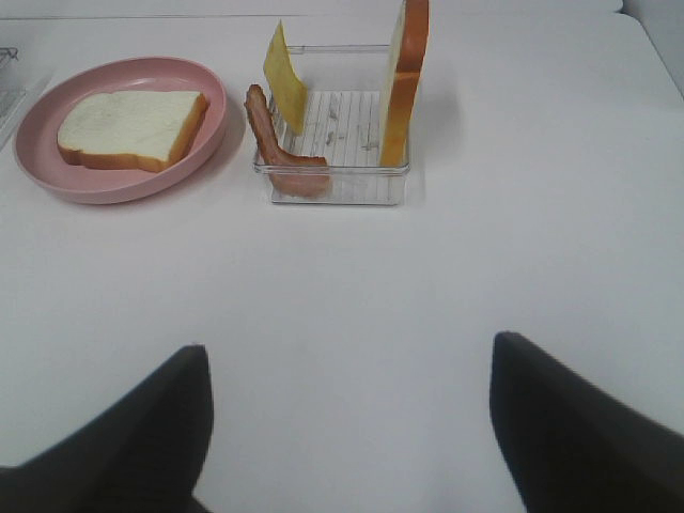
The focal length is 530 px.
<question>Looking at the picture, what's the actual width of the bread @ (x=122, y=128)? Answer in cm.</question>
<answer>13.2 centimetres, roughly.</answer>
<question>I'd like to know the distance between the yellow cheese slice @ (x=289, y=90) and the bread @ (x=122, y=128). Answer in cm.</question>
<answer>~16.5 centimetres</answer>
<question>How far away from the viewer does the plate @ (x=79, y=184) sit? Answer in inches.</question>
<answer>It's roughly 19.8 inches from the lens.</answer>
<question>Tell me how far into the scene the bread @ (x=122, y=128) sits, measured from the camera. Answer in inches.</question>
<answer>Somewhere near 20.5 inches.</answer>
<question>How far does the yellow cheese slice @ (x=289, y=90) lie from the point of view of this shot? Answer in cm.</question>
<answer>53.1 centimetres or so.</answer>
